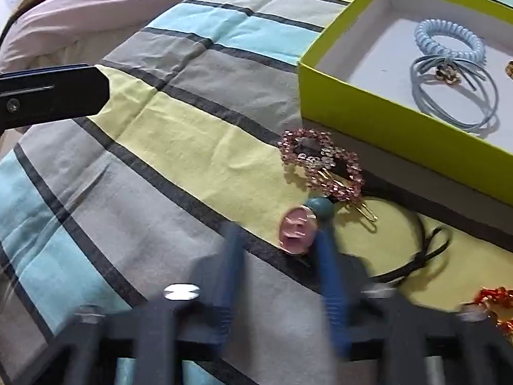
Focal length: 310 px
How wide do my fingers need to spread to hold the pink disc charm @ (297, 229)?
0.5 inches
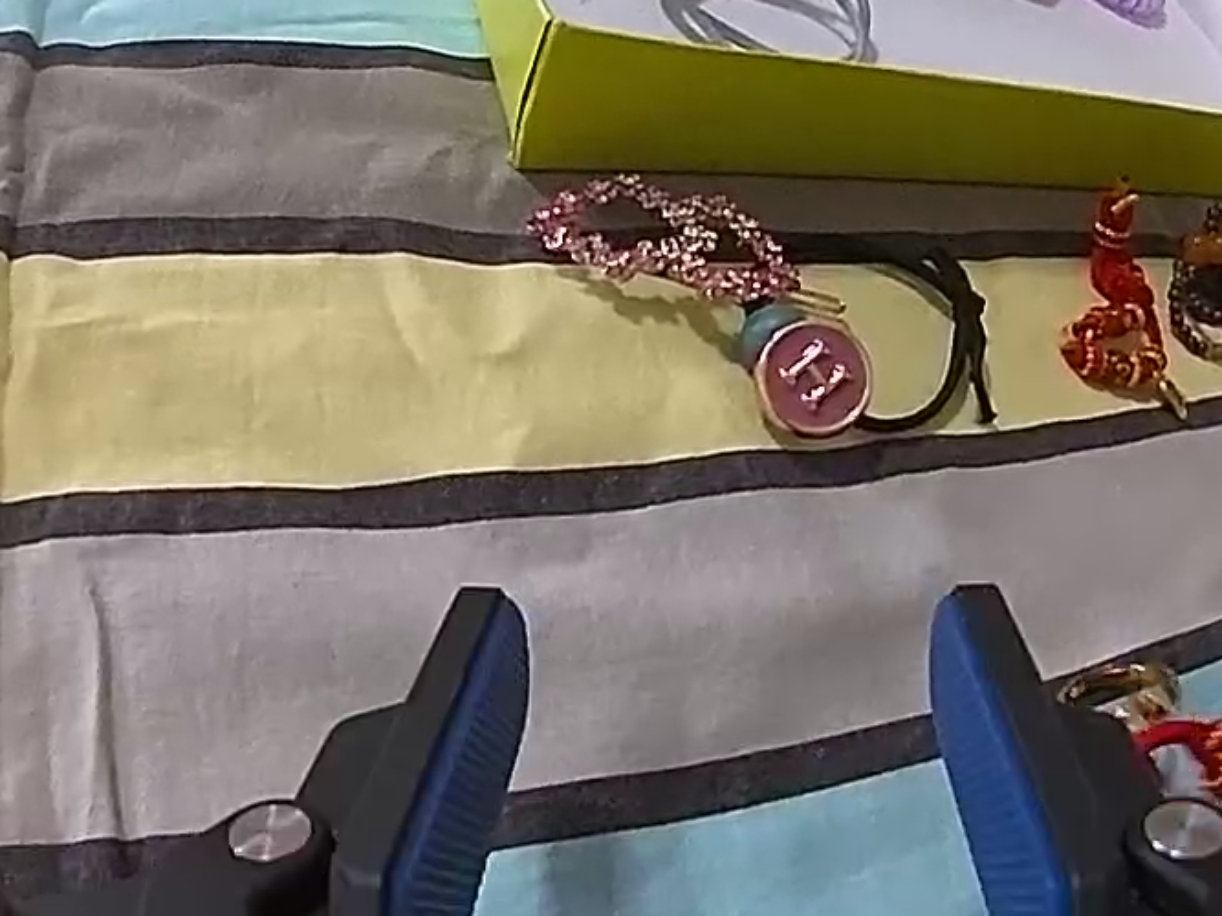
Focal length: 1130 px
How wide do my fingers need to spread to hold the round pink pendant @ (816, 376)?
0.8 inches
